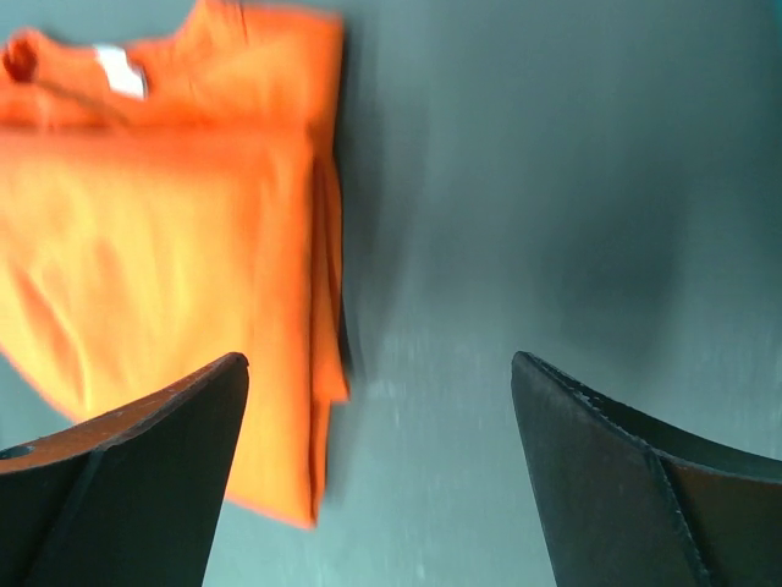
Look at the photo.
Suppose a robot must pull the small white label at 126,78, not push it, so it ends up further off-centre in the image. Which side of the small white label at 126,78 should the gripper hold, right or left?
left

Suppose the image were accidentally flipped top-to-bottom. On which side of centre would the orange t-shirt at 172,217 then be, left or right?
left

